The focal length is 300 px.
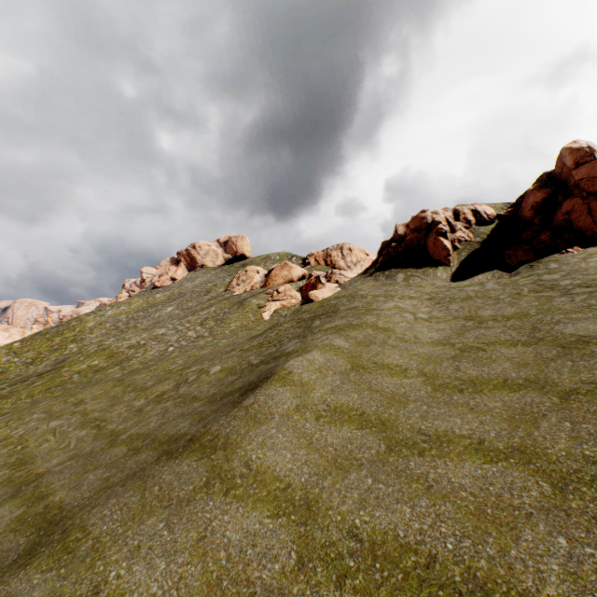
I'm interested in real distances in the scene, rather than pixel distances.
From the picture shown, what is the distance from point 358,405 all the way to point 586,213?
2270 cm

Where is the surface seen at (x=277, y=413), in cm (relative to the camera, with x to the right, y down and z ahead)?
(-63, 346, 896)

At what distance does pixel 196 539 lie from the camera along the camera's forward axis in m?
5.46

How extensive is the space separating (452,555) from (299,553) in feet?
7.62

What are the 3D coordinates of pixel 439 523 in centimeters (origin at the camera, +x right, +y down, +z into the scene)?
(227, 362, 480)

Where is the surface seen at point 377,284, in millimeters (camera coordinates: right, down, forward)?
(6684, -1226, 25312)

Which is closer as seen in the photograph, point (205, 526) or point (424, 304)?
point (205, 526)

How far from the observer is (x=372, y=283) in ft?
85.3

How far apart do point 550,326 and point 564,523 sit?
30.1ft

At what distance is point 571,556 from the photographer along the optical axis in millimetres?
3846

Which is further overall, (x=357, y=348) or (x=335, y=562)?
(x=357, y=348)

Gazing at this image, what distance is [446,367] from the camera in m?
10.5

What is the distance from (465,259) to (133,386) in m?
27.3

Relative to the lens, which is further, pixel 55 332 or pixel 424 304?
pixel 55 332

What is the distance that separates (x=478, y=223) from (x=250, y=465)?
2835 centimetres

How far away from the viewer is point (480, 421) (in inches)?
285

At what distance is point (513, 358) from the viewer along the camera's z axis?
9.84 meters

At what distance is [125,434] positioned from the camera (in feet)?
44.6

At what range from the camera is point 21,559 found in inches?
257

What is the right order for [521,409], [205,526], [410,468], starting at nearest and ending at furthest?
[205,526], [410,468], [521,409]

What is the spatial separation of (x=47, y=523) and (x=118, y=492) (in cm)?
220

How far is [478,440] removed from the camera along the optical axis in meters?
6.54

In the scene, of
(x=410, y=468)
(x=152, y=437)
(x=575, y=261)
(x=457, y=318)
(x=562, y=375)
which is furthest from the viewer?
(x=575, y=261)
